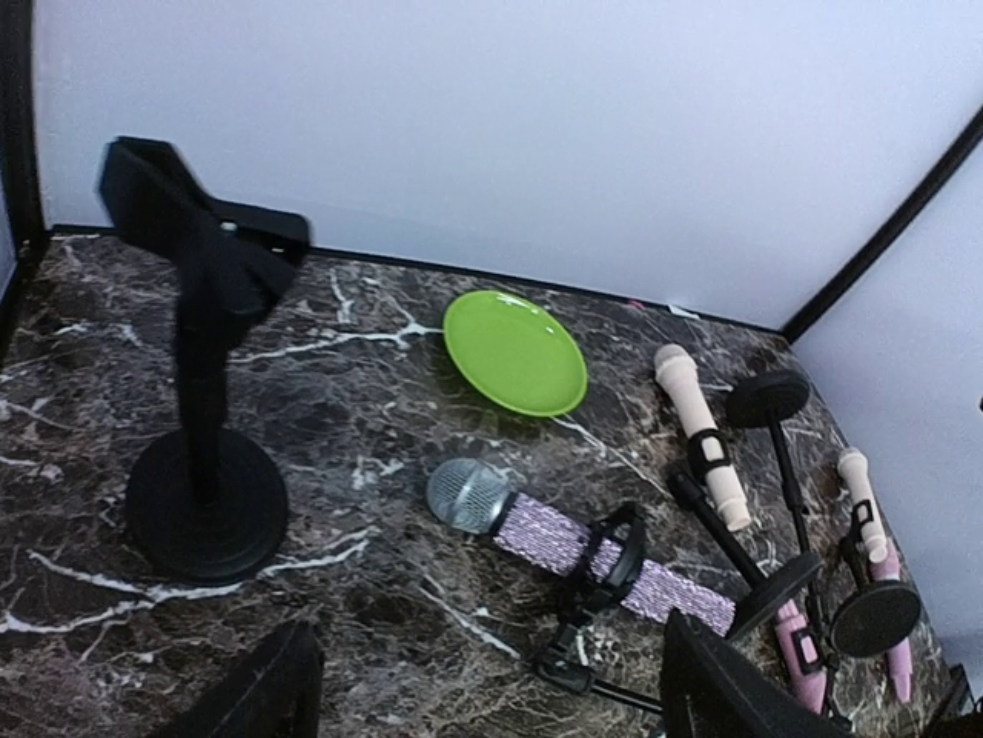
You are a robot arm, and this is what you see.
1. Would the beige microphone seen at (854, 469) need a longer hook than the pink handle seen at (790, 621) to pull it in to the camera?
yes
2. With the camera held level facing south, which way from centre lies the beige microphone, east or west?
west
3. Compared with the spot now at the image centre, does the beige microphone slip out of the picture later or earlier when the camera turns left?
earlier
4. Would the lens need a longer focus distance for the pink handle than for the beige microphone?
no
